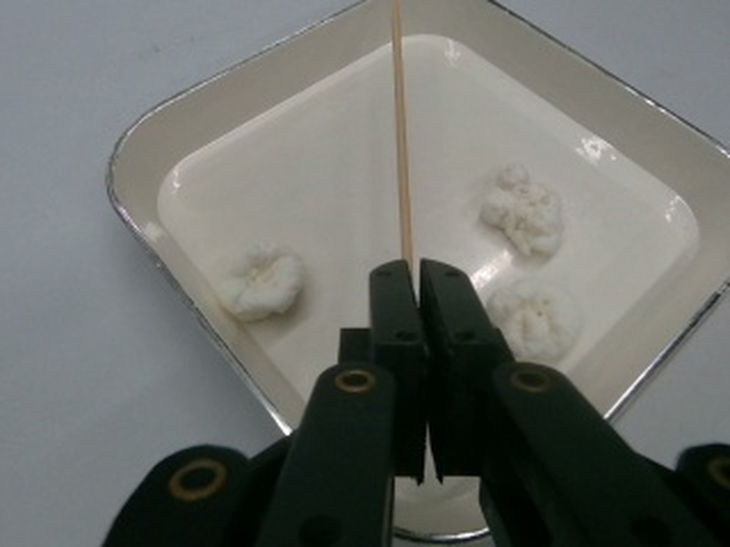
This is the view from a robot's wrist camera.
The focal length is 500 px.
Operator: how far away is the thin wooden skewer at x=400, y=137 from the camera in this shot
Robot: approximately 6.7 inches
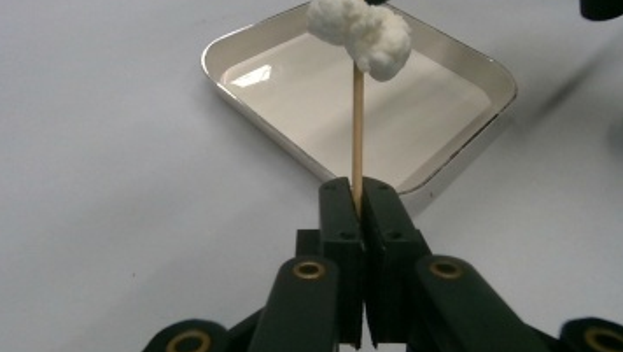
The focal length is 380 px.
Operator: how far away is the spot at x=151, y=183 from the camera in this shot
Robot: approximately 7.2 inches
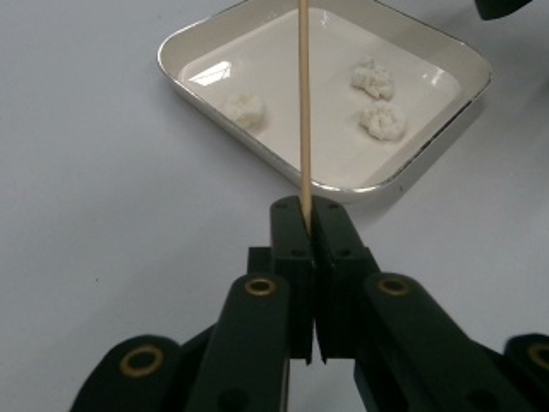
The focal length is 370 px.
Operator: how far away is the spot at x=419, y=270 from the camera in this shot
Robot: approximately 6.3 inches
